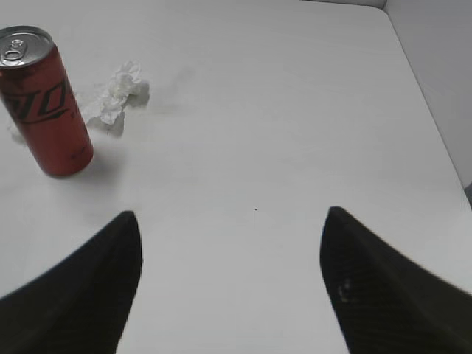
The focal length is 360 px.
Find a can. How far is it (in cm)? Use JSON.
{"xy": [45, 102], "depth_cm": 29.5}
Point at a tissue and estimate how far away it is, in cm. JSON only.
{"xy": [114, 96], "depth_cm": 43.0}
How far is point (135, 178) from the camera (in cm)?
37.7
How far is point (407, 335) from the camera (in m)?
0.069
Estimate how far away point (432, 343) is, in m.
0.060
